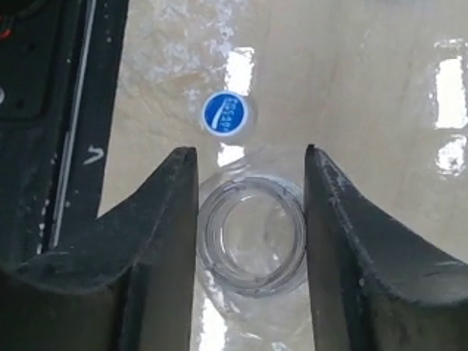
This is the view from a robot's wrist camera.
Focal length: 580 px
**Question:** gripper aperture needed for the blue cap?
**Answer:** Side to side, the width of the blue cap is about 2.9 cm.

